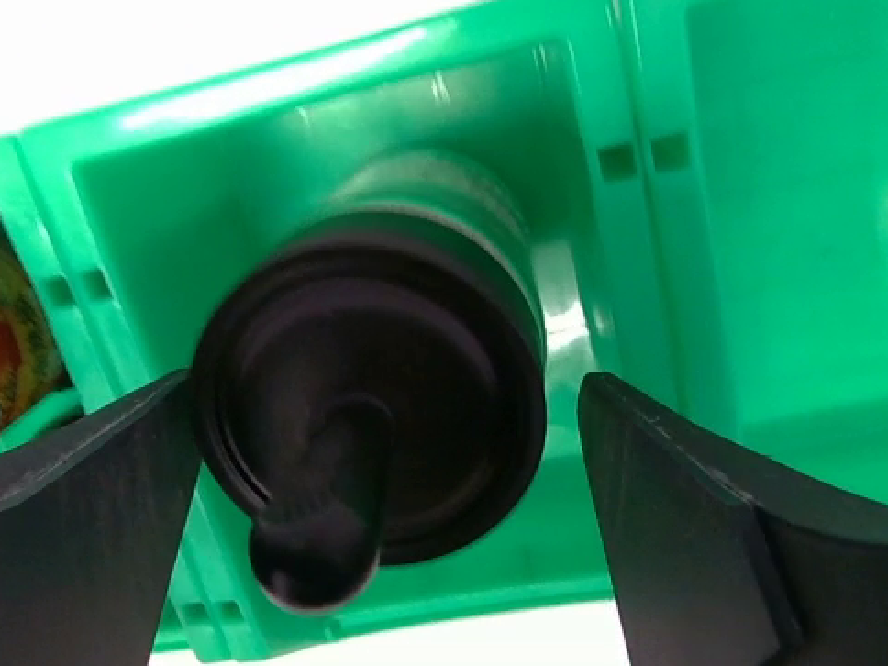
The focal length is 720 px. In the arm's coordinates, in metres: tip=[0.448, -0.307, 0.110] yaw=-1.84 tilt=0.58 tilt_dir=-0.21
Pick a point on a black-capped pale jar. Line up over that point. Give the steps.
Black-capped pale jar: at (373, 402)
Going straight down, the gripper lands at: (394, 384)
Error right in the image ≈ 0.000 m
Error up in the image ≈ 0.011 m, ignoring height (the point only appears below the landing spot because of the viewpoint)
Image right, in the arm's axes = (cos(yaw), sin(yaw)) = (cos(-1.84), sin(-1.84)) = (-0.266, -0.964)
Image up, in the arm's axes = (-sin(yaw), cos(yaw)) = (0.964, -0.266)
Move = error right × image right + error up × image up = 0.000 × (-0.266, -0.964) + 0.011 × (0.964, -0.266) = (0.011, -0.003) m
Goal = tip + move = (0.448, -0.307) + (0.011, -0.003) = (0.459, -0.310) m
Distance to move = √(0.011² + (-0.003)²) = 0.011 m
Lined up already (within 0.02 m)? 0.011 < 0.02, so yes
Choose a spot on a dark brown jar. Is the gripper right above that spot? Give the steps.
Dark brown jar: at (373, 338)
Going straight down, the gripper lands at: (394, 384)
Error right in the image ≈ 0.000 m
Error up in the image ≈ 0.022 m
Image right, in the arm's axes = (cos(yaw), sin(yaw)) = (cos(-1.84), sin(-1.84)) = (-0.266, -0.964)
Image up, in the arm's axes = (-sin(yaw), cos(yaw)) = (0.964, -0.266)
Move = error right × image right + error up × image up = 0.000 × (-0.266, -0.964) + 0.022 × (0.964, -0.266) = (0.021, -0.006) m
Goal = tip + move = (0.448, -0.307) + (0.021, -0.006) = (0.469, -0.313) m
Distance to move = √(0.021² + (-0.006)²) = 0.022 m
Lined up (within 0.02 m)? 0.022 ≥ 0.02, so no
